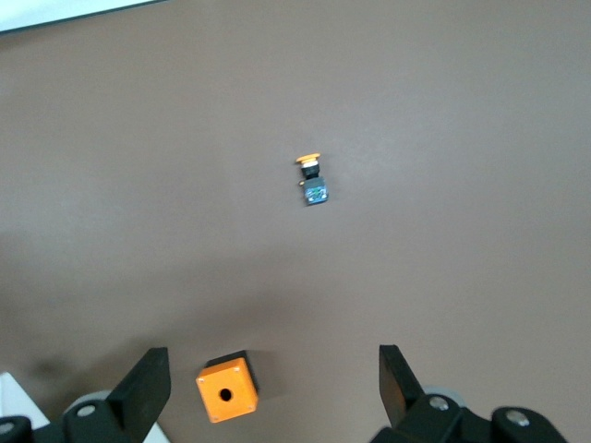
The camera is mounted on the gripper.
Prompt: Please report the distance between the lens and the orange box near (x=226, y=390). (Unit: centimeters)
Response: Its depth is about 56.9 centimeters.

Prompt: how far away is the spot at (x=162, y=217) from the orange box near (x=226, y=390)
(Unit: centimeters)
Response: I'd say 30.3 centimeters.

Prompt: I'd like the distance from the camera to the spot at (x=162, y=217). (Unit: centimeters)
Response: Around 60.3 centimeters.

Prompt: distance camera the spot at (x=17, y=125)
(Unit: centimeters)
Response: The camera is 59.9 centimeters from the spot at (x=17, y=125).

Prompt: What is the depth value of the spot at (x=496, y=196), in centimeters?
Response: Estimated at 58.3 centimeters.

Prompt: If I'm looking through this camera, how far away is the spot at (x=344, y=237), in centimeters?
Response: The camera is 59.6 centimeters from the spot at (x=344, y=237).

